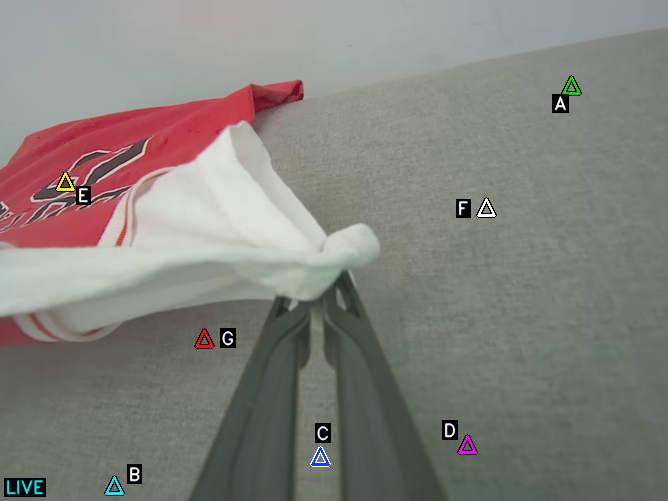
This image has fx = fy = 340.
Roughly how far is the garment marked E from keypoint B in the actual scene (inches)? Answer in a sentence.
Measured point to point, the garment marked E and keypoint B are 10.1 inches apart.
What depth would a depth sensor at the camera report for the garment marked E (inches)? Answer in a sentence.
In camera coordinates, the garment marked E has a depth of 10.6 inches.
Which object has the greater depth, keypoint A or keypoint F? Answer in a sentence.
In this photo, of keypoint A and keypoint F, the more distant one is keypoint A.
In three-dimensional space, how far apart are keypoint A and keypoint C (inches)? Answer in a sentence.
Between keypoint A and keypoint C, the distance is 9.9 inches.
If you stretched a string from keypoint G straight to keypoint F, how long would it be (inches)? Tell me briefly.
From keypoint G to keypoint F it is 5.6 inches.
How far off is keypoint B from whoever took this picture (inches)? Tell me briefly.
The camera is separated from keypoint B by 4.6 inches.
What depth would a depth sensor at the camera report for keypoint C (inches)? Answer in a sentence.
The camera sees keypoint C at a depth of 4.4 inches.
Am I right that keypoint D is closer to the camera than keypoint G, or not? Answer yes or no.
Yes
